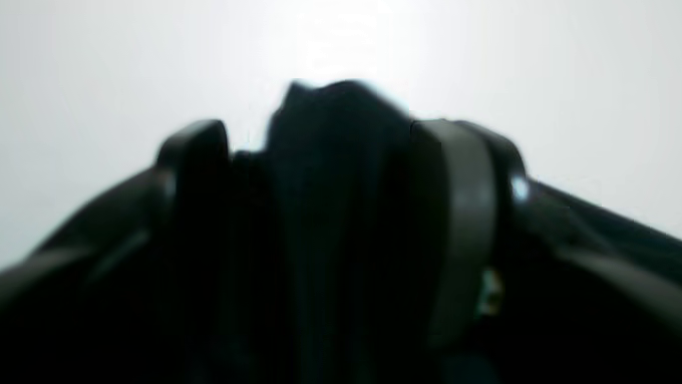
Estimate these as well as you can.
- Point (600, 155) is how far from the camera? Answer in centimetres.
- 16.1 centimetres
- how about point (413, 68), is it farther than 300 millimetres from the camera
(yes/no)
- No
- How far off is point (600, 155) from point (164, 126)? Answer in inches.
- 4.9 inches
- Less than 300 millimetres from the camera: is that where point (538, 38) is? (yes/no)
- Yes
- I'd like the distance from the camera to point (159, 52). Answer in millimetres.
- 148 millimetres
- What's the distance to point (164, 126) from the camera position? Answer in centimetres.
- 14.5 centimetres
